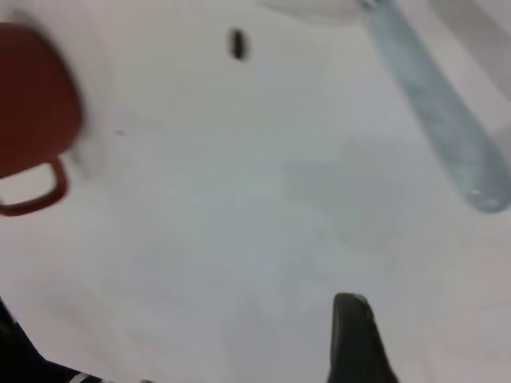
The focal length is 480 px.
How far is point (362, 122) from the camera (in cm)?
19.5
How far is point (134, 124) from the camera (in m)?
0.306
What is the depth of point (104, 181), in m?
0.375
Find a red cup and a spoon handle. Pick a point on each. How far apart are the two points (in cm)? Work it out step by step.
Red cup: pixel (31, 104), depth: about 29.3 cm
Spoon handle: pixel (439, 104), depth: about 17.0 cm
Difference in the image plane: about 19.8 cm
Depth difference = 29.3 - 17.0 = 12.3 cm
Distance = sqrt(difference in the image plane^2 + depth difference^2) = sqrt(19.8^2 + 12.3^2) = 23.3 cm
